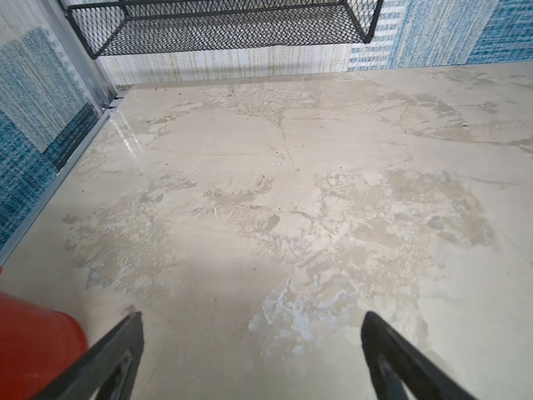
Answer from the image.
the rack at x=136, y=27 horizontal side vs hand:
Left.
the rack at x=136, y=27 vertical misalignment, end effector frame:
Up 14.1 cm.
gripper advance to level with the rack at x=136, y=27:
31.2 cm.
